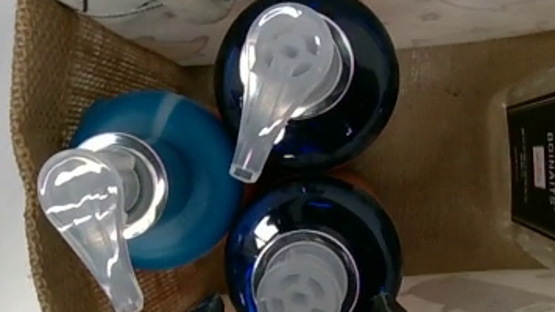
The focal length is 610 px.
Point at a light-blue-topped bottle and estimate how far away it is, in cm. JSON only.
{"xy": [144, 194], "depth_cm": 15.0}
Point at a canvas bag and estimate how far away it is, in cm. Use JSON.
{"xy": [74, 61], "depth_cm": 18.5}
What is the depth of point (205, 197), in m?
0.18
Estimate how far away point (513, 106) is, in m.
0.25
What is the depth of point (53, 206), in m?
0.14
